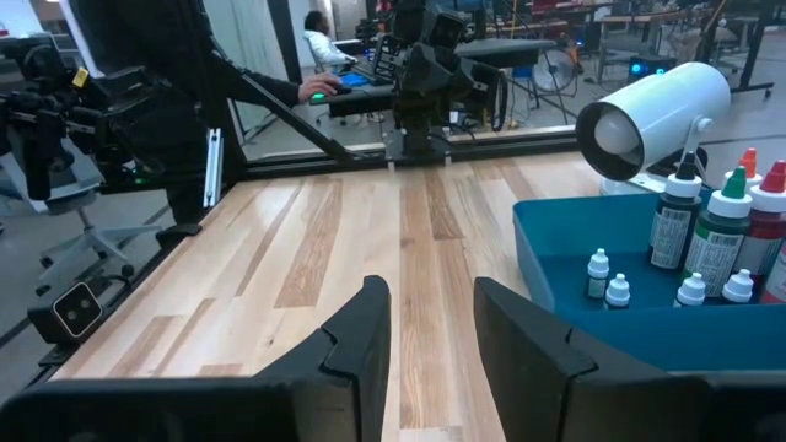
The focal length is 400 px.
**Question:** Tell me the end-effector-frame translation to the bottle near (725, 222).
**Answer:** It's 10.5 in to the right, 2.3 in down and 8.4 in forward.

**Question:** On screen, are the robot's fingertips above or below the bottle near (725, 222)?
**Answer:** In the shot, the robot's fingertips are below the bottle near (725, 222).

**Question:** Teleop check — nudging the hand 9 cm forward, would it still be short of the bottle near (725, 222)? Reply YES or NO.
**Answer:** YES

